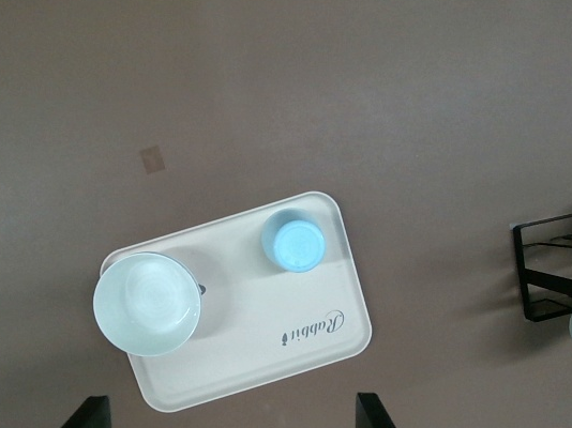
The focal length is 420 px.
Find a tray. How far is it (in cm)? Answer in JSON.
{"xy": [273, 323], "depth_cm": 53.5}
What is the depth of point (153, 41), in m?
0.488
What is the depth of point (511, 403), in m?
0.567
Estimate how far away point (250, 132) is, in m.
0.506
